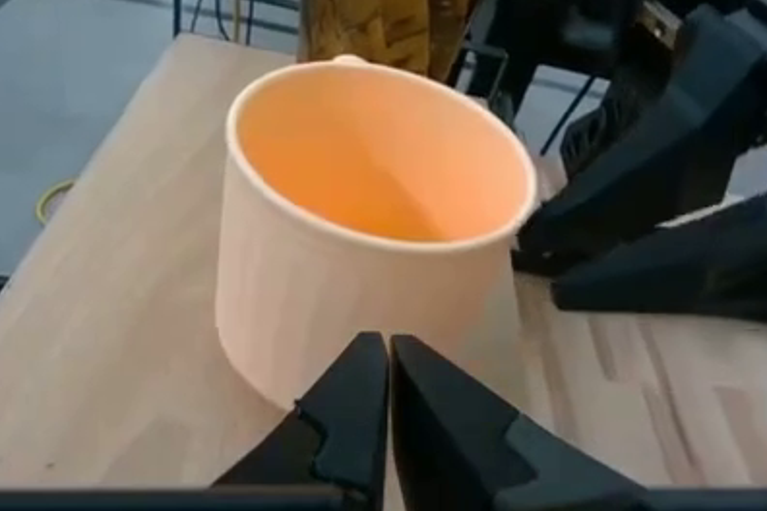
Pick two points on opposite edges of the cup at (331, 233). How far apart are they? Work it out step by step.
Real span ≈ 7.4 cm
Endpoints: (222, 227), (508, 245)
Span in pixels = sqrt((508 - 222)^2 + (245 - 227)^2) = 287 px
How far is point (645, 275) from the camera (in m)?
0.15
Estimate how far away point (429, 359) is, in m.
0.09
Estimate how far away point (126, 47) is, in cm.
225.3
